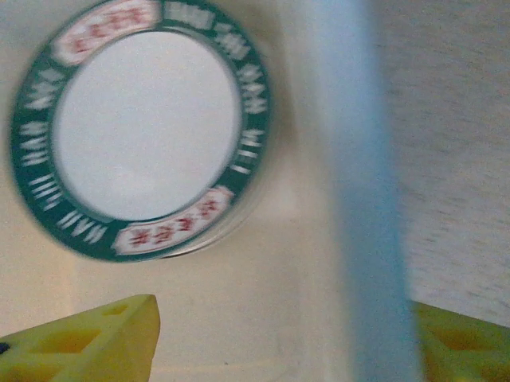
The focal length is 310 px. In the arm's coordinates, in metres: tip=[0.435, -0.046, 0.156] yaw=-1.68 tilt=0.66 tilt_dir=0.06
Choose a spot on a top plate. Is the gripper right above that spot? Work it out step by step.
Top plate: pixel (143, 131)
Where the gripper would land: (285, 276)
Offset right in the picture ~ -0.093 m
Offset up in the picture ~ 0.101 m
Picture right, in the arm's axes = (cos(yaw), sin(yaw)) = (cos(-1.68), sin(-1.68)) = (-0.109, -0.994)
Picture up, in the arm's axes = (-sin(yaw), cos(yaw)) = (0.994, -0.109)
Move = offset right * picture right + offset up * picture up = -0.093 * (-0.109, -0.994) + 0.101 * (0.994, -0.109) = (0.111, 0.081) m
New position = tip + move = (0.435, -0.046) + (0.111, 0.081) = (0.546, 0.035) m
Distance to move = sqrt(0.111**2 + 0.081**2) = 0.137 m
Lined up (within 0.02 m)? 0.137 >= 0.02, so no
